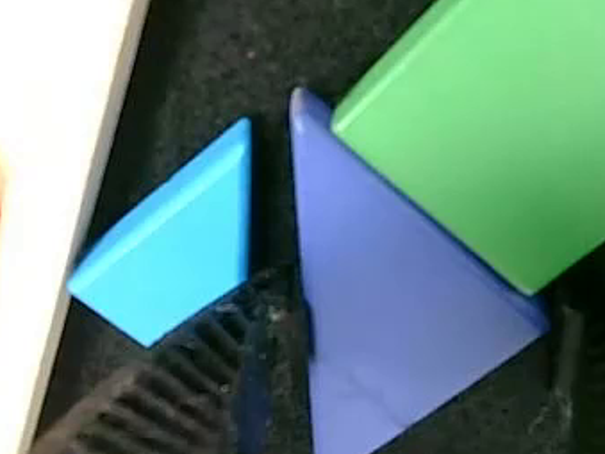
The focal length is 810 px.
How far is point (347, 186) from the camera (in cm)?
10.1
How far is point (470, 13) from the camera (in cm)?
8.7
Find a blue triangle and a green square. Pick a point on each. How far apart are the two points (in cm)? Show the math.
Blue triangle: at (174, 256), depth ≈ 11.0 cm
Green square: at (541, 106), depth ≈ 9.1 cm
Gap across the image ≈ 4.9 cm
Depth gap = 11.0 - 9.1 = 1.9 cm
Total distance = sqrt(gap across the image^2 + depth gap^2) = sqrt(4.9^2 + 1.9^2) = 5.3 cm
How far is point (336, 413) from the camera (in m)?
0.120
